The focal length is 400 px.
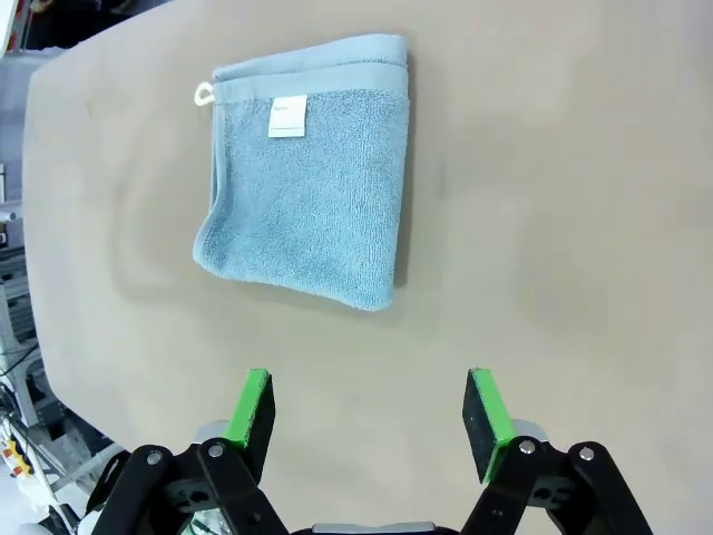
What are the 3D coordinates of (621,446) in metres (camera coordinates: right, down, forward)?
(0.207, 0.134, 0.250)

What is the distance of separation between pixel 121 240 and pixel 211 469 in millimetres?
407

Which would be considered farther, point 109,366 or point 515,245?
point 109,366

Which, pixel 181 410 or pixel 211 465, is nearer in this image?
pixel 211 465

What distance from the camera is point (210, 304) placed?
1.217ft

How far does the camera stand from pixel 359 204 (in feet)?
0.888

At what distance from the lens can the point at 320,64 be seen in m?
0.268

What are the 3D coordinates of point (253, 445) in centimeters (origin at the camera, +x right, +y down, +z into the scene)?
(-3.0, 4.9, 10.6)

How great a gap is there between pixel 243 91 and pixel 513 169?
0.710 ft

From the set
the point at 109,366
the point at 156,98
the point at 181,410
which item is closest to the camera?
the point at 156,98

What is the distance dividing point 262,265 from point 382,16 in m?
0.210

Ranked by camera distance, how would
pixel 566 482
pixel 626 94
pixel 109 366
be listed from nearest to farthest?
pixel 566 482 → pixel 626 94 → pixel 109 366

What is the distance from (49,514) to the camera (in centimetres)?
128.9

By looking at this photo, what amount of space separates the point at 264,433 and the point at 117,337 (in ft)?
1.436

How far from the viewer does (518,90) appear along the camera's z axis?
23.3cm

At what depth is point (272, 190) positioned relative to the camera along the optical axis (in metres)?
0.305

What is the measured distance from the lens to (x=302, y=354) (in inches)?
13.44

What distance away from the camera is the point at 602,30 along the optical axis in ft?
0.653

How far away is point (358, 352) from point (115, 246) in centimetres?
31.7

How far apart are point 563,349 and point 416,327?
110 millimetres

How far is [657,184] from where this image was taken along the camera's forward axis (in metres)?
0.209

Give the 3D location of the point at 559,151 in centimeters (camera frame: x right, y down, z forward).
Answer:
(13.1, -8.1, 23.1)

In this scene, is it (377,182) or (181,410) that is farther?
(181,410)
